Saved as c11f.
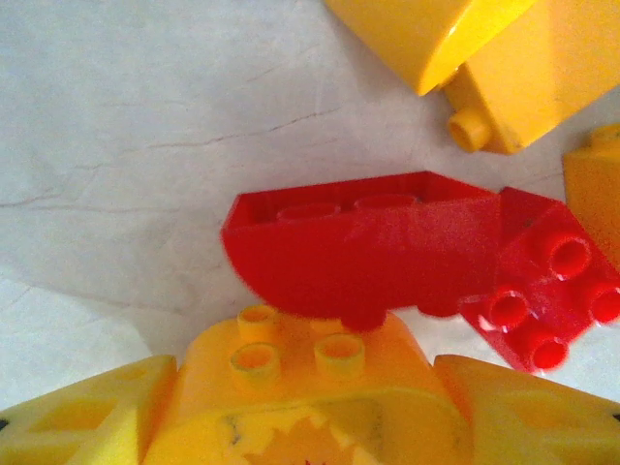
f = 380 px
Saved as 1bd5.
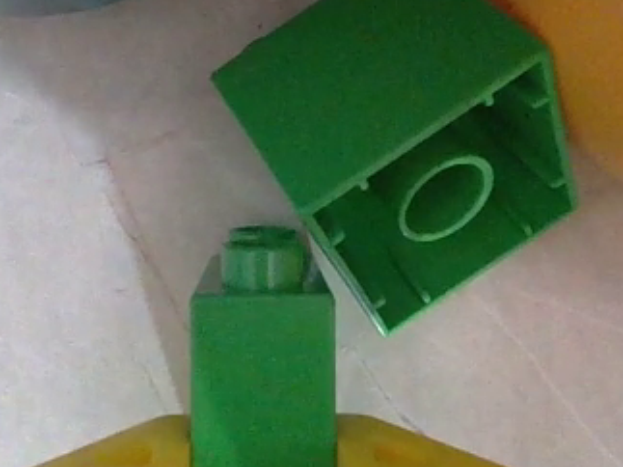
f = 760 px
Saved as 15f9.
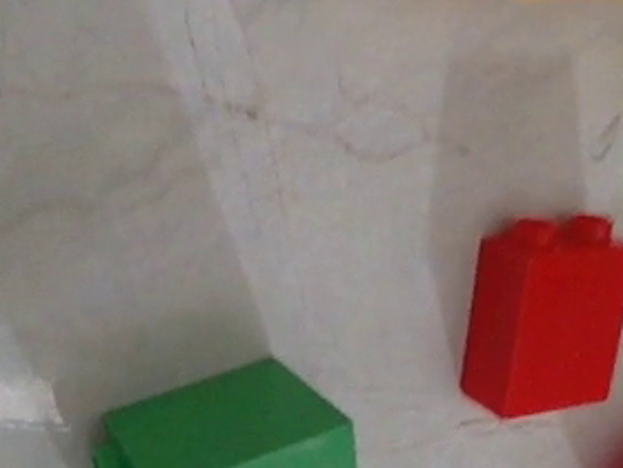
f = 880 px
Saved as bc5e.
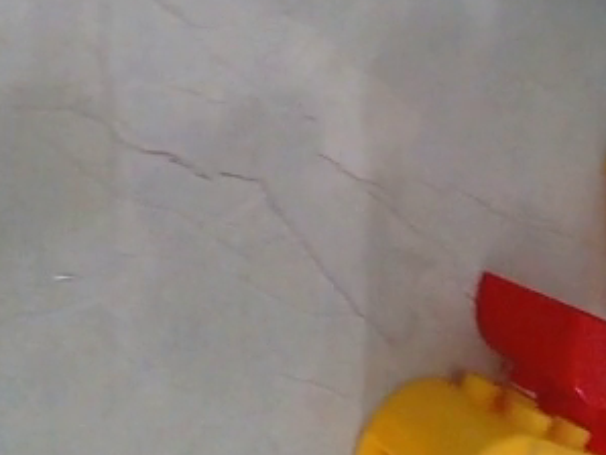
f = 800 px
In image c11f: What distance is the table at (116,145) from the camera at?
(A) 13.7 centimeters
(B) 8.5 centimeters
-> B
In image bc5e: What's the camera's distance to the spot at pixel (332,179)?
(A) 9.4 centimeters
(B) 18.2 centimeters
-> B
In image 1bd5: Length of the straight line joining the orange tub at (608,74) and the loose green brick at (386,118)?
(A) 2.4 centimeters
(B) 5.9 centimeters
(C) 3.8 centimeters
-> A
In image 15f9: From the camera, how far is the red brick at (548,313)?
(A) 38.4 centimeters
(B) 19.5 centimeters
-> B
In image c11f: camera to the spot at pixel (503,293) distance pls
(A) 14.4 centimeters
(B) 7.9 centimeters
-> B
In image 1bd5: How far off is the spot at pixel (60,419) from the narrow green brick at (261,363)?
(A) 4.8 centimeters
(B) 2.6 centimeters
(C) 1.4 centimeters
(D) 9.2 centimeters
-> A
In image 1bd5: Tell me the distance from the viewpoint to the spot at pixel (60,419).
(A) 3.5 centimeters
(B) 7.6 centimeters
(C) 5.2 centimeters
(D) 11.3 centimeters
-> D
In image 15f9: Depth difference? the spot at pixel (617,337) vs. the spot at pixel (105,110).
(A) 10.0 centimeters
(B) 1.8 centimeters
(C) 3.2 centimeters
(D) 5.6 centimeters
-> D
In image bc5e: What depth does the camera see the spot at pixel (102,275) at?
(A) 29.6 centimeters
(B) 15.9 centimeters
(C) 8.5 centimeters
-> B
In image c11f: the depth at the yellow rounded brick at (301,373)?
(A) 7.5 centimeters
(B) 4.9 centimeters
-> A
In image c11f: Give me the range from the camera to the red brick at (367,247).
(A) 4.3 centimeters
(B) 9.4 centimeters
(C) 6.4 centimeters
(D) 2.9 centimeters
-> C
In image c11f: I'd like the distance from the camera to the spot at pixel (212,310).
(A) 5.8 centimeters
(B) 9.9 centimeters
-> B
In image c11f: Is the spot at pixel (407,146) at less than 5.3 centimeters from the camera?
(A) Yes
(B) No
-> B
